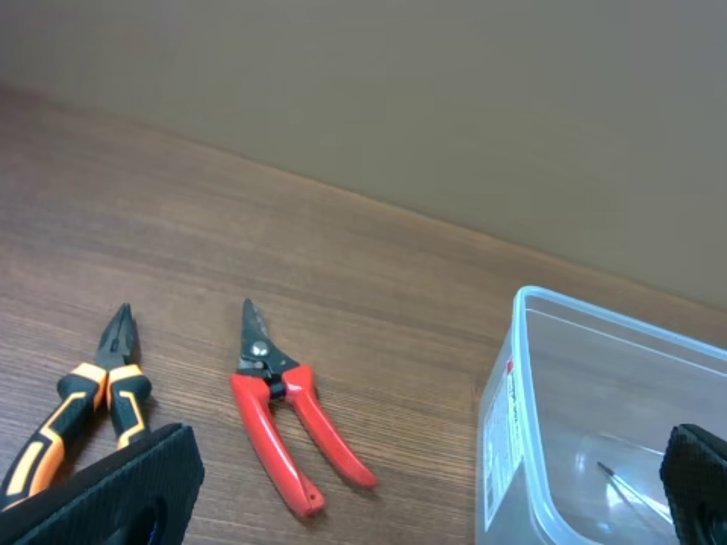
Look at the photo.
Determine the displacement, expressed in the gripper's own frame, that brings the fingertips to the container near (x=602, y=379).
right: 12 cm / down: 15 cm / forward: 21 cm
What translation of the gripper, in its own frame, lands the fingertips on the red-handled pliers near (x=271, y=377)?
left: 10 cm / down: 12 cm / forward: 18 cm
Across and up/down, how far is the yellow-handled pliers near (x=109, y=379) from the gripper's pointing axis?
left: 17 cm / down: 9 cm
